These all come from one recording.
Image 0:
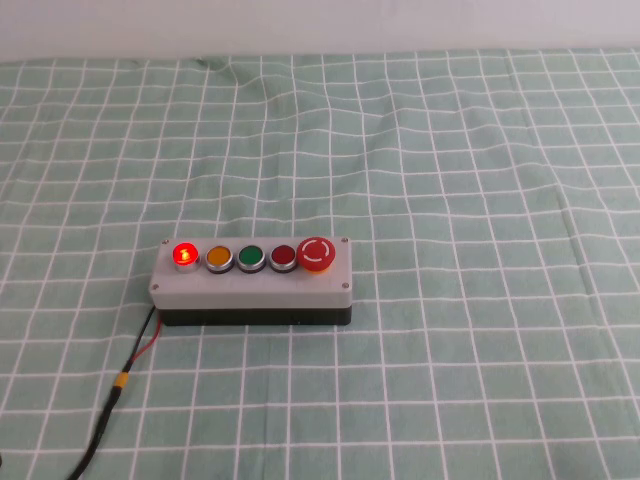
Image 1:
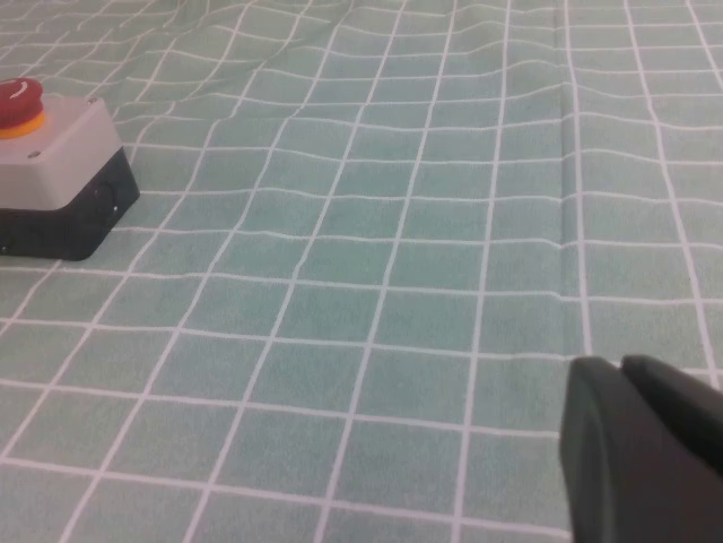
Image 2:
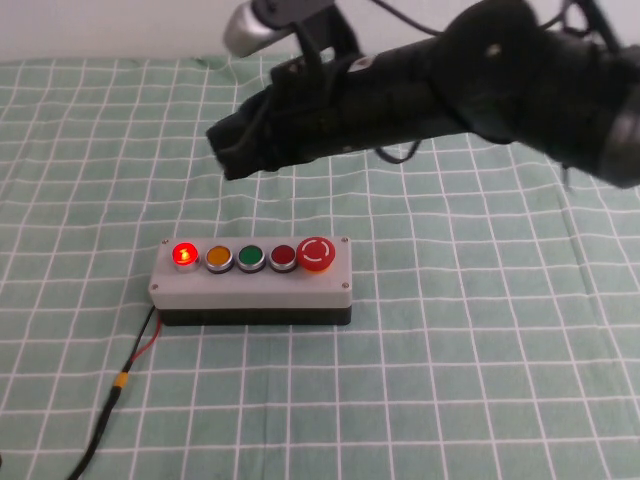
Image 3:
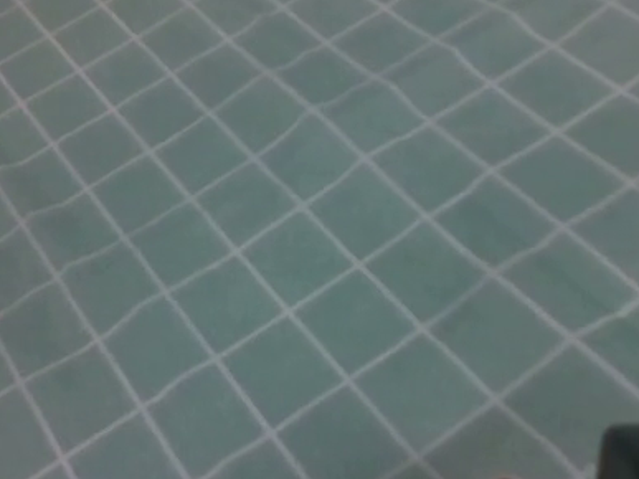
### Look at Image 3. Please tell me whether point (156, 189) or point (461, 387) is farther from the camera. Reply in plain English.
I think point (156, 189).

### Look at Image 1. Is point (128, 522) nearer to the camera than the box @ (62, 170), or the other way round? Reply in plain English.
Point (128, 522) is closer to the camera.

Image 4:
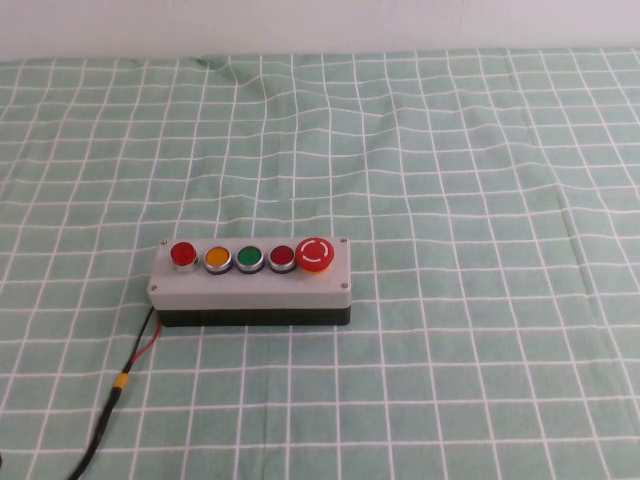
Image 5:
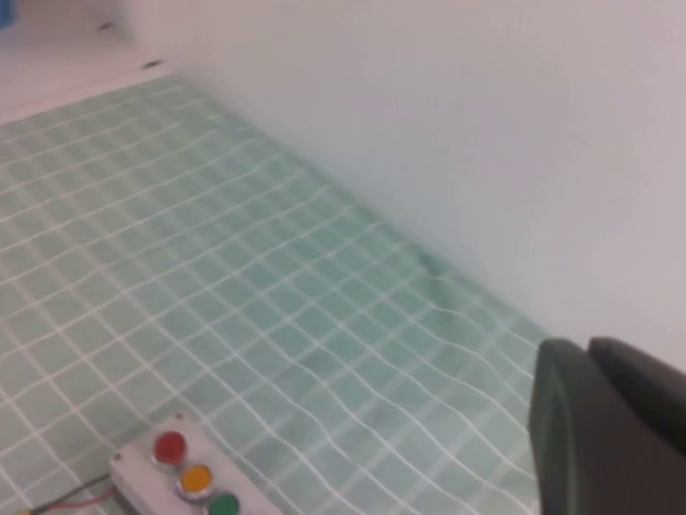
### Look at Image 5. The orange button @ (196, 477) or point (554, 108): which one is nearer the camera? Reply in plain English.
The orange button @ (196, 477) is closest.

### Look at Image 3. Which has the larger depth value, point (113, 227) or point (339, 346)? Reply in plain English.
Probably point (113, 227).

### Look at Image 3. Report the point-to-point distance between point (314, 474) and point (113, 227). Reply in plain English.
My estimate is 19.2 cm.

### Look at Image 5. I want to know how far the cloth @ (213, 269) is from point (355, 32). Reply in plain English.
Approximately 33.7 cm.

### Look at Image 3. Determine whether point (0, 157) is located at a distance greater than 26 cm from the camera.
yes

